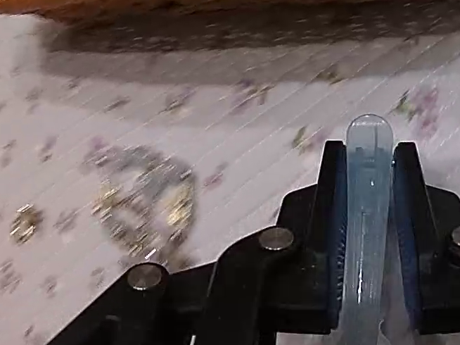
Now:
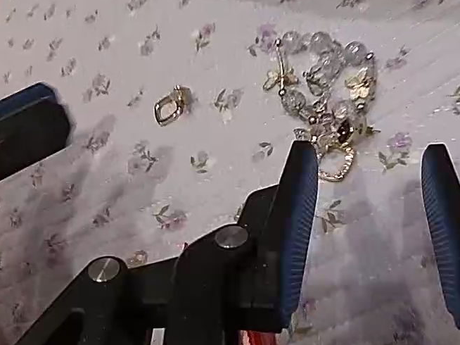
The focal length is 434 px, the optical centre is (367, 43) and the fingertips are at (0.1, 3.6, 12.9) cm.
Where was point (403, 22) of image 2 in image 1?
[223, 130]
